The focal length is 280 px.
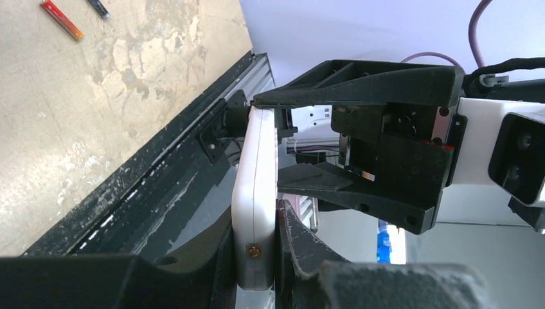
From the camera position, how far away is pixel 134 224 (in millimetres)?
373

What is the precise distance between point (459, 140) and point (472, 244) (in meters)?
3.135

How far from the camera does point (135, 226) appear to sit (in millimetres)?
375

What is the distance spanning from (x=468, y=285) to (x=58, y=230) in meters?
0.369

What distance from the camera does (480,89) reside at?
0.223 meters

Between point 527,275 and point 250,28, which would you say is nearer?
point 250,28

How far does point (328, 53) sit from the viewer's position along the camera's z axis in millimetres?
721

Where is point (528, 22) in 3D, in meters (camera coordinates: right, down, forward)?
(0.515, -0.274, 0.560)

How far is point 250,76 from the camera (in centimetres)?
69.7

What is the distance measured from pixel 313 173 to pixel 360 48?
0.576m

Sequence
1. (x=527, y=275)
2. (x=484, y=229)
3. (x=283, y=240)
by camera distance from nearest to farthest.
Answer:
(x=283, y=240), (x=527, y=275), (x=484, y=229)

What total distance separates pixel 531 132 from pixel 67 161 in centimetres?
39.7

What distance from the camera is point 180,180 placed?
45.6 cm

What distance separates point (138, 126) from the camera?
15.25 inches

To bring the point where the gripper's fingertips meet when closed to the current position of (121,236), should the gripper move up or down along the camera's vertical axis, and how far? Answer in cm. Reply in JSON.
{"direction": "down", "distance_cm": 7.9}

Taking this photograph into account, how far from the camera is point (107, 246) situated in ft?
1.104

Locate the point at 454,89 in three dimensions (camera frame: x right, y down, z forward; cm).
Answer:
(9.9, -3.7, 15.2)

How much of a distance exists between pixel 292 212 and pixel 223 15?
1.947 feet

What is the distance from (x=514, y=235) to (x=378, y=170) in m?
3.329

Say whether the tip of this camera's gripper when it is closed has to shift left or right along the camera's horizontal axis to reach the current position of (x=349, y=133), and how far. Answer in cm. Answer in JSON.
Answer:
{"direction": "right", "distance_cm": 6.9}

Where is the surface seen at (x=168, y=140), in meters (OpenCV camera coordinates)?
(-0.173, -0.027, 0.442)

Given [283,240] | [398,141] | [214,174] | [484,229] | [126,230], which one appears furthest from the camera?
[484,229]

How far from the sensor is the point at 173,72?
0.454 metres

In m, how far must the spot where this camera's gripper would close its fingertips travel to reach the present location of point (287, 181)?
0.062

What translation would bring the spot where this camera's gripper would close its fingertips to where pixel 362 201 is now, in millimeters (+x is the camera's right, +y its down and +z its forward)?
(69, 7, 48)

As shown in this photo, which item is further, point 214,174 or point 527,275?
point 527,275

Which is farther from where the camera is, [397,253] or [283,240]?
[397,253]
